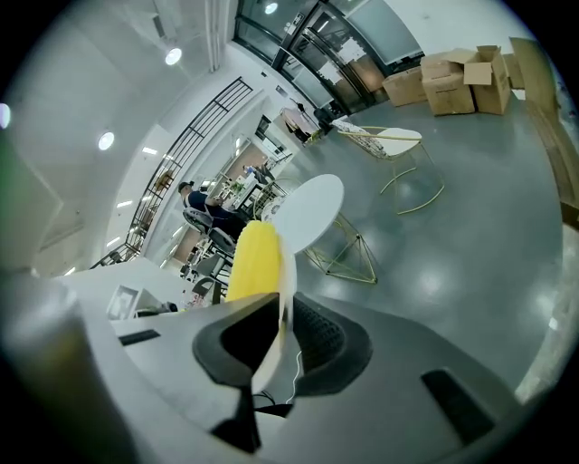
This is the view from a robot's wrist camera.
Operator: Which of the point at (382,288) or the point at (205,132) is the shorter distance from the camera?
(A) the point at (205,132)
(B) the point at (382,288)
Robot: (B) the point at (382,288)
Operator: is the point at (293,225) closer than 1m to the camera
(A) No
(B) Yes
Robot: (B) Yes
Operator: Let me know the depth of the point at (399,123).
(A) 1.39m
(B) 2.13m
Robot: (A) 1.39m
